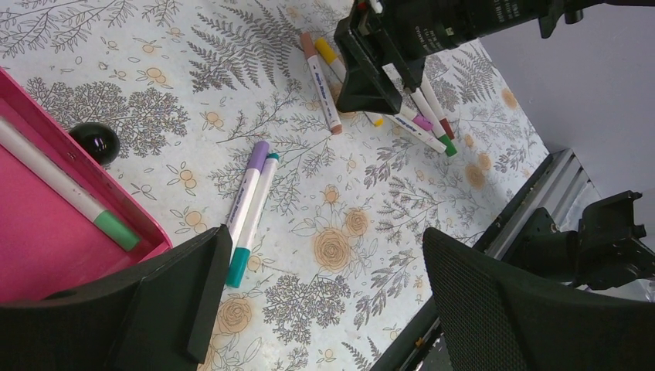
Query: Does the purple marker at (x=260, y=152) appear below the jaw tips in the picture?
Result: no
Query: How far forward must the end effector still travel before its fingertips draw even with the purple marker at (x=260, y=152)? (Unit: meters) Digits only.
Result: 0.138
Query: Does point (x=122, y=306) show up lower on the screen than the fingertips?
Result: yes
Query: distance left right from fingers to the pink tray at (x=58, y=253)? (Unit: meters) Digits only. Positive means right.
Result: -0.170
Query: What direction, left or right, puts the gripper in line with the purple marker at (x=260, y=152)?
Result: left
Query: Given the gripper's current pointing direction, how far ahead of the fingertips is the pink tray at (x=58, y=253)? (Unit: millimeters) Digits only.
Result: 21
